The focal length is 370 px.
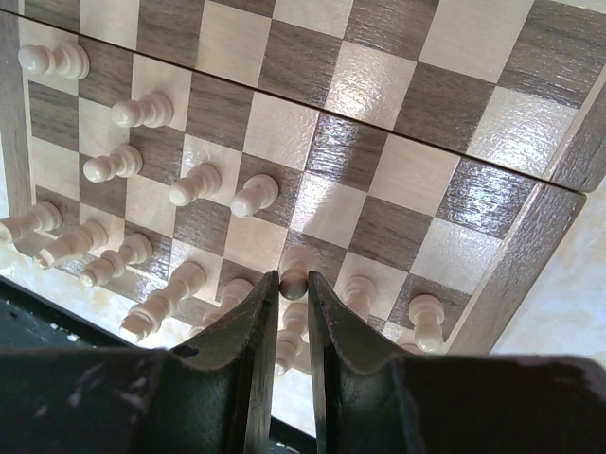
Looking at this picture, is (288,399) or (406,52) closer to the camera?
(406,52)

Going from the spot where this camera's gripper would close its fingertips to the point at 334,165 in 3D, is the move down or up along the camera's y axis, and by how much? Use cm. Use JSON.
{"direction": "up", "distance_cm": 4.9}

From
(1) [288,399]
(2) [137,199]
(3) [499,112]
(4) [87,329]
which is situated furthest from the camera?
(4) [87,329]

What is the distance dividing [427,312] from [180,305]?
5.56 inches

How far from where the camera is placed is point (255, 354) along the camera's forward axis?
71 mm

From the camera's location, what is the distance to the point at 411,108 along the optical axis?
0.489ft

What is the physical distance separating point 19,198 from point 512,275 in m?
0.275

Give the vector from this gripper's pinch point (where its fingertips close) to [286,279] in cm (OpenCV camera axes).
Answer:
(-0.3, -0.1, -0.3)

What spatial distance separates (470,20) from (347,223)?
0.093m

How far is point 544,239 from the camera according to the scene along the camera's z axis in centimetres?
15.4

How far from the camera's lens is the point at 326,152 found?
0.164 metres

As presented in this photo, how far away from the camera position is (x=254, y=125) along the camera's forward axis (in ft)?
0.552

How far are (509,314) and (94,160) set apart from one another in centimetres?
20.5

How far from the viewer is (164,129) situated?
18.1 cm

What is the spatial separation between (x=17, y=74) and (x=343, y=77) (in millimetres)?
170

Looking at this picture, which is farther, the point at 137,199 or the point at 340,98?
the point at 137,199

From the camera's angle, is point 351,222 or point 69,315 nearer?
point 351,222

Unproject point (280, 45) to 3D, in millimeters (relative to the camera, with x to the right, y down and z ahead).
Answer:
(-9, -77, 153)

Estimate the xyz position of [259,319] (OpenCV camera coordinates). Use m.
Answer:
(-0.011, 0.023, 0.094)

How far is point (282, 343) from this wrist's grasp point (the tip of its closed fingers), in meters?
0.041

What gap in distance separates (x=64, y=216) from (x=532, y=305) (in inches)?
10.55

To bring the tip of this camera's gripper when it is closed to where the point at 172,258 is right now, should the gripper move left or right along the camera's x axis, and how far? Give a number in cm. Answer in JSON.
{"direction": "left", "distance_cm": 7.0}

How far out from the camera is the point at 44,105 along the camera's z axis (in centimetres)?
19.3

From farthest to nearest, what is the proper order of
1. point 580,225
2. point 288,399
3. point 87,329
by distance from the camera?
point 87,329, point 288,399, point 580,225

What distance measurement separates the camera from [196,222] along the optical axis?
0.196 m

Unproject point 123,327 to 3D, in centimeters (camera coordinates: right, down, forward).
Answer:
(-7.9, 4.3, 16.2)

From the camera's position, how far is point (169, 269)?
0.700ft
